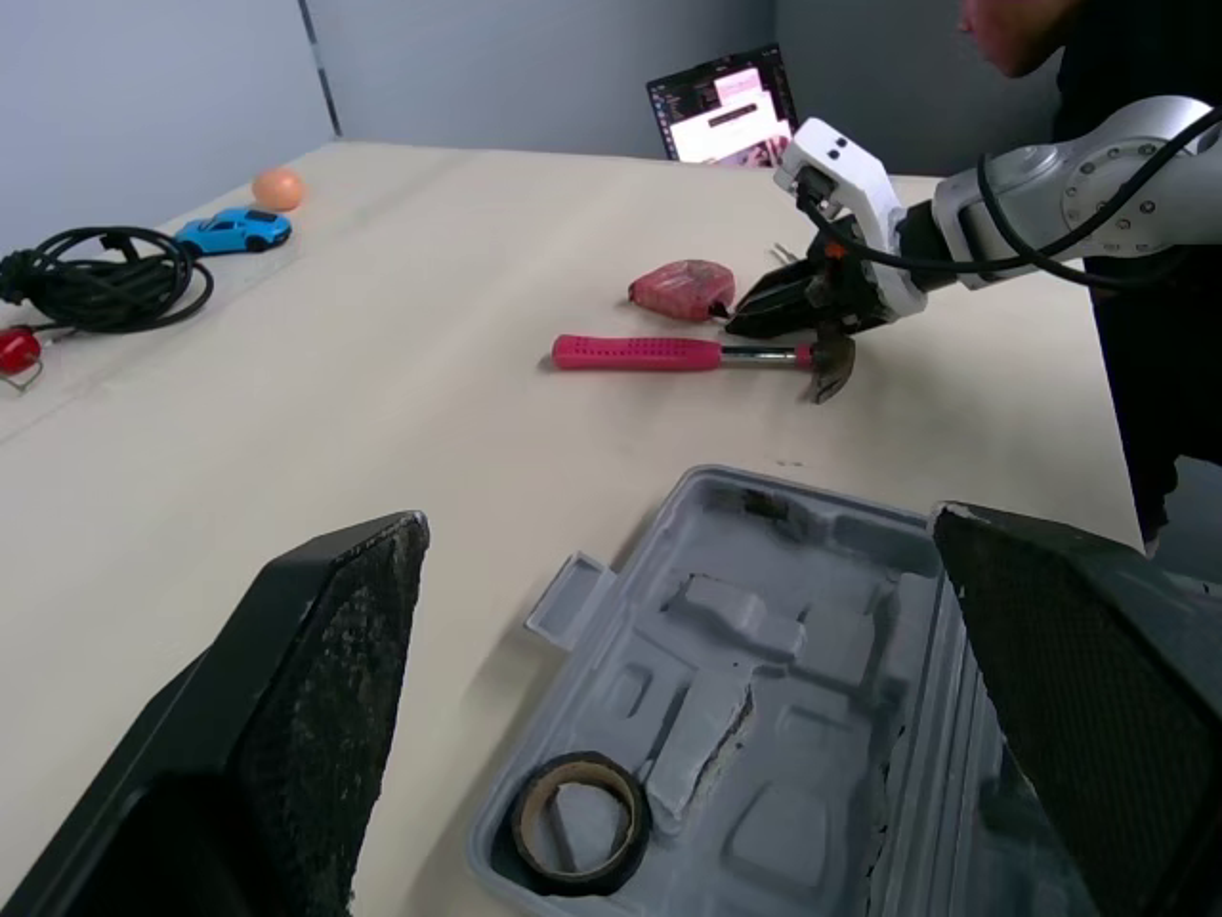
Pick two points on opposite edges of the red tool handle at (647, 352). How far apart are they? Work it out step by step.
Actual size ≈ 9.8 cm
Endpoints: (552, 352), (720, 352)
Apparent size = 720 - 552 = 168 px
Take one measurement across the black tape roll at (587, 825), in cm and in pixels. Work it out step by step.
Actual size ≈ 4.1 cm
Endpoints: (512, 825), (650, 825)
Apparent size = 650 - 512 = 138 px
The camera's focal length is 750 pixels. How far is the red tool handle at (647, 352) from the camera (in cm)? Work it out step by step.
Depth = focal length × actual size / apparent size = 750 × 9.8 / 168 = 43.8 cm
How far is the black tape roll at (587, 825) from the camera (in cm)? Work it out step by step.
Depth = focal length × actual size / apparent size = 750 × 4.1 / 138 = 22.3 cm
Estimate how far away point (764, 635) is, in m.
0.276
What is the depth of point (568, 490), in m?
0.358
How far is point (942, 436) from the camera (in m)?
0.377
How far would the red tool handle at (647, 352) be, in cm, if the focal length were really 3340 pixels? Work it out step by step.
Depth = focal length × actual size / apparent size = 3340 × 9.8 / 168 = 194.8 cm
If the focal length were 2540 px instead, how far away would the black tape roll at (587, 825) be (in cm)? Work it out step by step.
Depth = focal length × actual size / apparent size = 2540 × 4.1 / 138 = 75.5 cm
